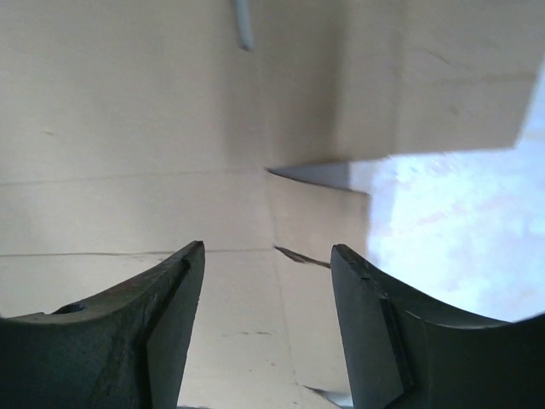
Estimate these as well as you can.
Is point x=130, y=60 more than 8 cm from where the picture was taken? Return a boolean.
true

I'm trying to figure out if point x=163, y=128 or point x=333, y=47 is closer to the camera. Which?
point x=333, y=47

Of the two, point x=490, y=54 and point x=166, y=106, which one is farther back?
point x=166, y=106

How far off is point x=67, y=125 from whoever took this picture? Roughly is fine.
18 cm

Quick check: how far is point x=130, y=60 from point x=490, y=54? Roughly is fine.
16 cm

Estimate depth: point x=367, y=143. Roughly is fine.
17 cm

